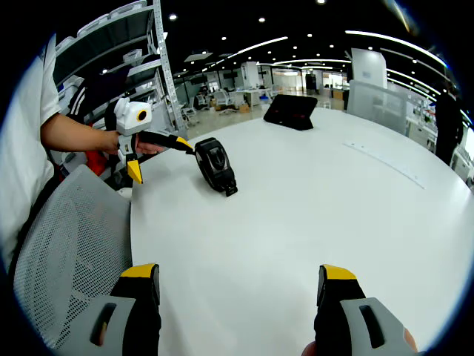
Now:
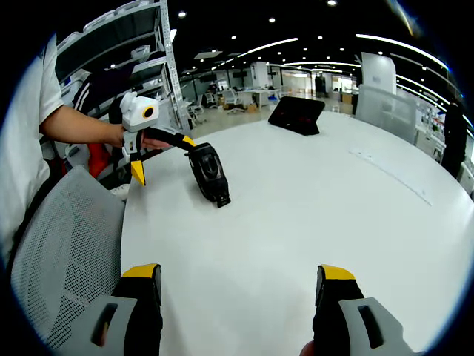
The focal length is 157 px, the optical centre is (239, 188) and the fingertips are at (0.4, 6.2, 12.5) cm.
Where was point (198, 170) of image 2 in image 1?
[205, 163]
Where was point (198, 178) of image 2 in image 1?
[206, 171]
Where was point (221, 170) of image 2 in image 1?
[228, 162]
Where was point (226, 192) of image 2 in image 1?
[233, 182]
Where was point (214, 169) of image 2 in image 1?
[222, 160]
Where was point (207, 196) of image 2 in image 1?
[215, 187]
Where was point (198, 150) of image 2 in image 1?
[205, 144]
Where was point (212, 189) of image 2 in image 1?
[219, 180]
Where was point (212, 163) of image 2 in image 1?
[220, 155]
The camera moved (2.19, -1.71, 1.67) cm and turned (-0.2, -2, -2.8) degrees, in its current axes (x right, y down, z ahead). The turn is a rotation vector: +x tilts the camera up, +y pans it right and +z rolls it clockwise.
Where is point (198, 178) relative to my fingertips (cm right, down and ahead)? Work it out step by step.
In image 1: (206, 171)
Lens distortion: small
Without the rotation = (206, 171) rotated by (0.2, 2, 2.8) degrees = (213, 169)
Shift in x = 213 - 198 = 15 px
Pixels from centre = 213 - 239 = -26 px
Depth = (focal length * move right - pixels from centre * move ahead) / shift = (157 * 2.19 - (-26) * 1.67) / 15 = (343.83 - (-43.42)) / 15 = 387.25 / 15 = 25.8 cm
Right of the camera = (x - centre x) * depth / focal length = (198 - 239) * 25.8 / 157 = -6.7 cm
Down from the camera = (y - centre y) * depth / focal length = (178 - 188) * 25.8 / 157 = -1.6 cm
From the fingertips = (right, down, depth) - fingertips = (-6.7, -1.6, 25.8) - (0.4, 6.2, 12.5) = (-7.1, -7.8, 13.3) cm
Between the fingers? no
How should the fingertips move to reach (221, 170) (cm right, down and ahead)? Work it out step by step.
In image 1: (228, 162)
Lens distortion: small
Without the rotation = (228, 162) rotated by (0.2, 2, 2.8) degrees = (235, 161)
Shift in x = 235 - 221 = 14 px
Pixels from centre = 235 - 239 = -4 px
Depth = (focal length * move right - pixels from centre * move ahead) / shift = (157 * 2.19 - (-4) * 1.67) / 14 = (343.83 - (-6.68)) / 14 = 350.51 / 14 = 25.0 cm
Right of the camera = (x - centre x) * depth / focal length = (221 - 239) * 25.0 / 157 = -2.9 cm
Down from the camera = (y - centre y) * depth / focal length = (170 - 188) * 25.0 / 157 = -2.9 cm
From the fingertips = (right, down, depth) - fingertips = (-2.9, -2.9, 25.0) - (0.4, 6.2, 12.5) = (-3.3, -9.1, 12.5) cm
Between the fingers? no
